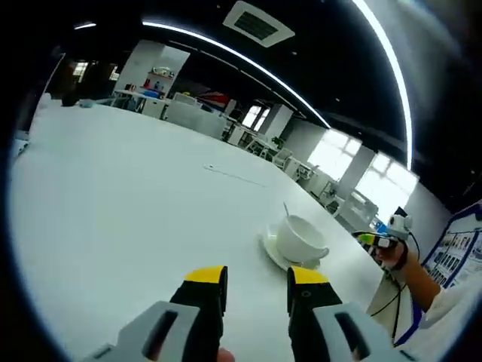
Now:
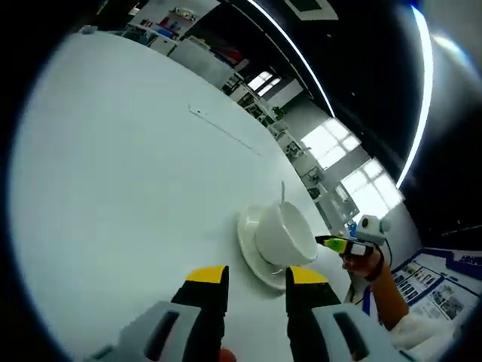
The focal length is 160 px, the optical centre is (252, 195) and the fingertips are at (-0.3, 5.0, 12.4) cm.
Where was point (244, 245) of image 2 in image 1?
[272, 255]
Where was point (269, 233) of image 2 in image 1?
[285, 239]
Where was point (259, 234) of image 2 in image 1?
[278, 242]
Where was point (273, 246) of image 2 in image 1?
[291, 249]
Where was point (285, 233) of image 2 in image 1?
[296, 236]
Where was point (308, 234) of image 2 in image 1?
[315, 232]
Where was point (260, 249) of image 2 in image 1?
[283, 253]
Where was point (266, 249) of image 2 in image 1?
[286, 252]
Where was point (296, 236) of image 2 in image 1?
[306, 236]
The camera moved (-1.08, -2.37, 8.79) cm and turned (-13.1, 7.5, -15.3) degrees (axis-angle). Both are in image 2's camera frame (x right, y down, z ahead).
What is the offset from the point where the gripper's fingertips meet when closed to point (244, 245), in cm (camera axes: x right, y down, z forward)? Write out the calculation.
In image 1: (272, 255)
Lens distortion: too large to triangulate
Depth by eye ≈ 21.5 cm
Right of the camera ≈ -1.2 cm
Down from the camera ≈ 6.9 cm
Offset = (right, down, depth) - fingertips = (-1.2, 6.9, 21.5) - (-0.3, 5.0, 12.4) = (-0.9, 1.9, 9.1) cm
Would closing now pinch that exact spot? no
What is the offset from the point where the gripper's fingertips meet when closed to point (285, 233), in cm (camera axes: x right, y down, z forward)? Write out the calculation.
In image 1: (296, 236)
Lens distortion: too large to triangulate
Depth by eye ≈ 18.4 cm
Right of the camera ≈ 4.0 cm
Down from the camera ≈ 4.5 cm
Offset = (right, down, depth) - fingertips = (4.0, 4.5, 18.4) - (-0.3, 5.0, 12.4) = (4.3, -0.5, 6.0) cm
Would closing now pinch that exact spot? no
